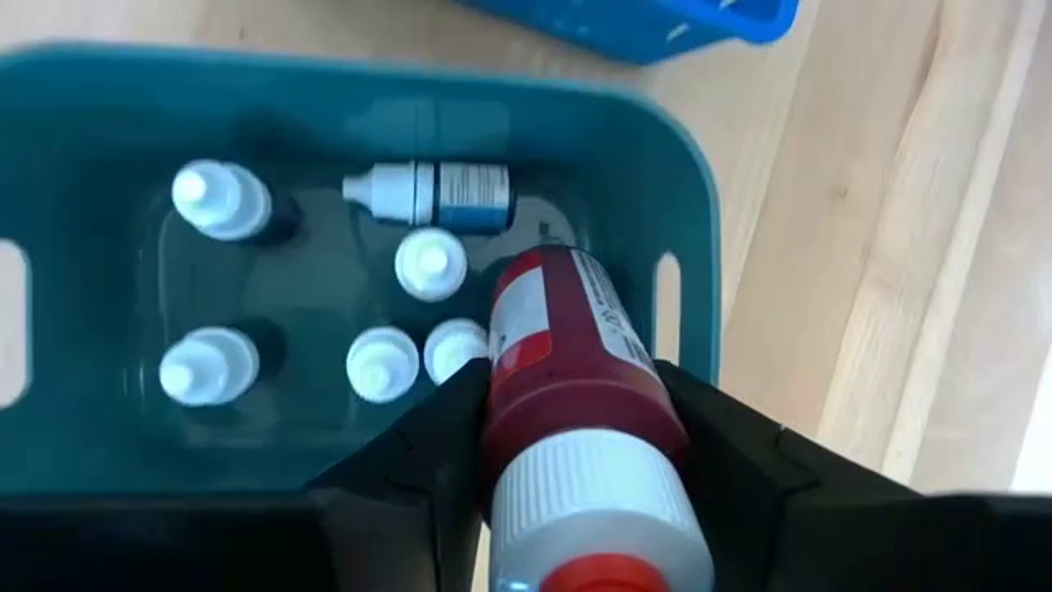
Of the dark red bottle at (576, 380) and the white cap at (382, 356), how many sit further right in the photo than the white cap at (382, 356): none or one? One.
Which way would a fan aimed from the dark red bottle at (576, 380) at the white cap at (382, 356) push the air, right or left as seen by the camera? Left.
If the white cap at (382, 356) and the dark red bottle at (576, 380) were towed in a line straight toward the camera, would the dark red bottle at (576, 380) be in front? Yes.
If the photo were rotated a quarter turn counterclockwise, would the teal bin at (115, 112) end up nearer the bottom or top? Bottom.
